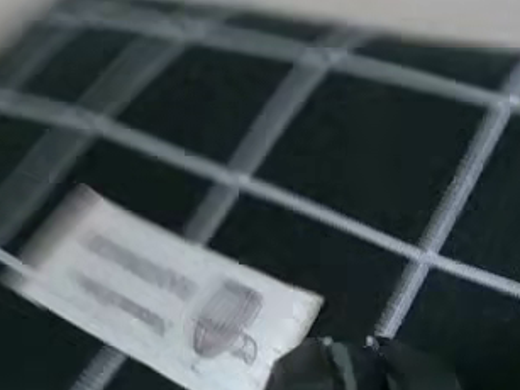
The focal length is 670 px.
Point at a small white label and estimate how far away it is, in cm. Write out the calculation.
Location: (197, 316)
Edges: (130, 355), (193, 245)
Apparent size = sqrt((193 - 130)**2 + (355 - 245)**2) = 127 px
Real size ~ 2.4 cm
Distance from the camera = focal length * real size / apparent size = 670 * 2.4 / 127 = 12.7 cm
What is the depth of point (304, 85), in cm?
14.1
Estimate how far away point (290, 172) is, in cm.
13.1
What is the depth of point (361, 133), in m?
0.131
